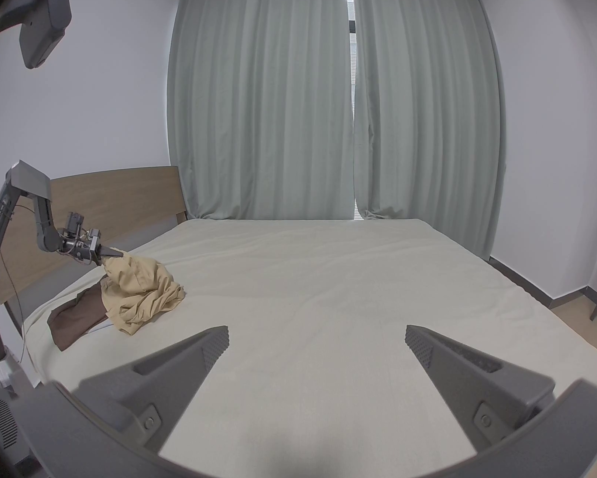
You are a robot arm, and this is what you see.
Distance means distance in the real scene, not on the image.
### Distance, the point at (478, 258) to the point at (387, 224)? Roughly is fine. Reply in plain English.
Around 66 centimeters, point to point.

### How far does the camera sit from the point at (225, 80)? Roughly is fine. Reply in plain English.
Roughly 117 centimeters.

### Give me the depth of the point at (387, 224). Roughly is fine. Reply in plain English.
I'd estimate 126 centimeters.

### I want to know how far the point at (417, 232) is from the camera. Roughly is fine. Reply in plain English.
108 centimeters, roughly.

